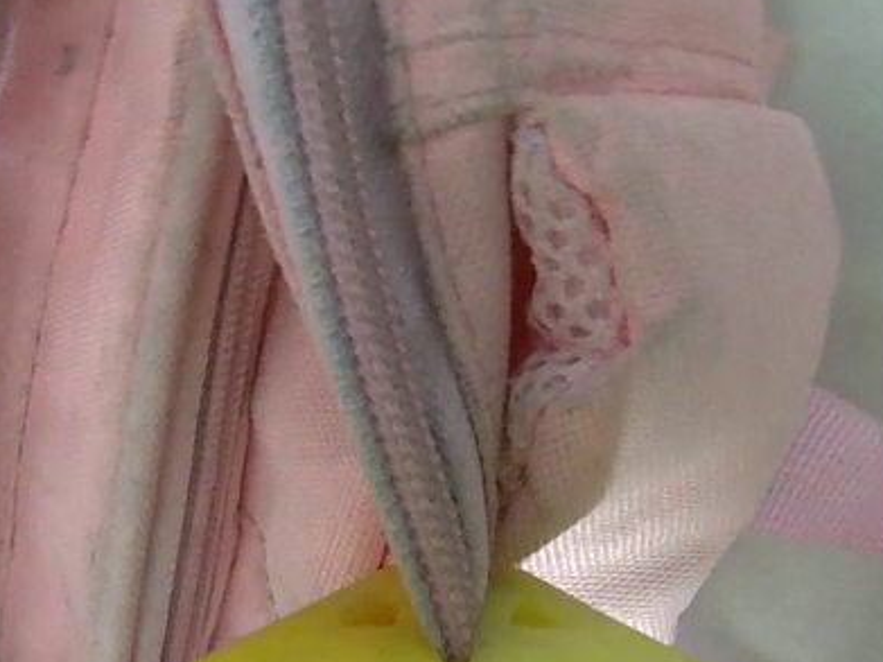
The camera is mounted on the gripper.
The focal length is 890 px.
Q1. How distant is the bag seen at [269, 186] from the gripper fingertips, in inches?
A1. 2.0 in away.

